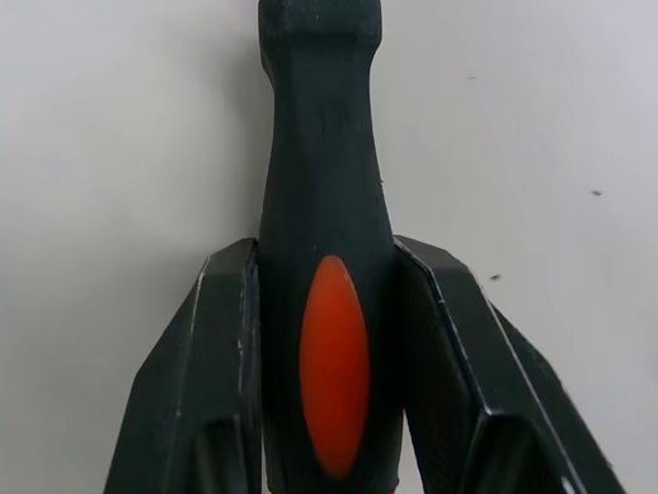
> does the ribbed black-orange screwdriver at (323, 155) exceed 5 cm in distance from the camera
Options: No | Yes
Yes
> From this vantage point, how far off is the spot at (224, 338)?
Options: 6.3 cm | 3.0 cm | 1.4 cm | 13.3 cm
6.3 cm
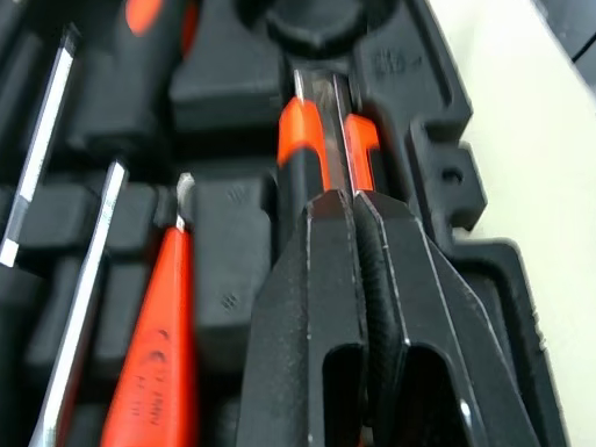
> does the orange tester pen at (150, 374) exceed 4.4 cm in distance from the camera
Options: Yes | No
Yes
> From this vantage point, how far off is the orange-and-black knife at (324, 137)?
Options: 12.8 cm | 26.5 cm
12.8 cm
